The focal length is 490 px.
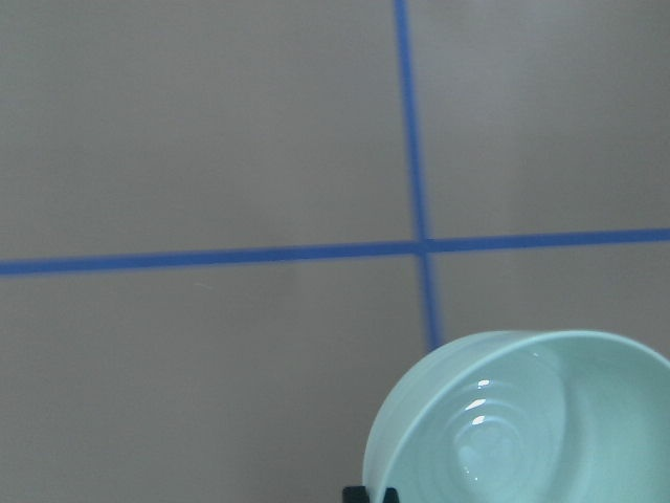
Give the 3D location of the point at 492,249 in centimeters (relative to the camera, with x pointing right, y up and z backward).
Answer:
(11.5, 0.3, -35.8)

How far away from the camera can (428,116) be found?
35.9cm

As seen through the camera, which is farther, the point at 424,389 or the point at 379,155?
the point at 379,155

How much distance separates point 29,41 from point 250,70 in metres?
0.15

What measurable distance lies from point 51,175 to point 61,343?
0.363 ft

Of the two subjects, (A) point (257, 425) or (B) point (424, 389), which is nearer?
(B) point (424, 389)

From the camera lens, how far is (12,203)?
31.8 cm

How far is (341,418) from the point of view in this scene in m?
0.34

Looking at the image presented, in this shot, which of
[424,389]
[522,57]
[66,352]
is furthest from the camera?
[522,57]

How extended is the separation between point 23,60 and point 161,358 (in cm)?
22.0

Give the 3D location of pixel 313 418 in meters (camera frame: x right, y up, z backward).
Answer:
(-0.015, -0.112, -0.333)

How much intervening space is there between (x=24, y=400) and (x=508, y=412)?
29.4cm

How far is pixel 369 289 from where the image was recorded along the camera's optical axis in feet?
1.13

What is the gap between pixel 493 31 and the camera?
0.37m

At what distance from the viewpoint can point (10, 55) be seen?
32.3 cm

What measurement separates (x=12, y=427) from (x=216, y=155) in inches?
8.64

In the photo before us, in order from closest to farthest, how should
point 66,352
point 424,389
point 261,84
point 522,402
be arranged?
point 424,389 → point 522,402 → point 66,352 → point 261,84

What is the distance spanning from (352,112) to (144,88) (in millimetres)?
144

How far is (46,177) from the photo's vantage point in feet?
1.05

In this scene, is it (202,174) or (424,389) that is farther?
(202,174)

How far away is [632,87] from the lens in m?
0.38

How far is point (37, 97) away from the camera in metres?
0.32

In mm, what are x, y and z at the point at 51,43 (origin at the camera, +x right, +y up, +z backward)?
(-192, 142, -327)
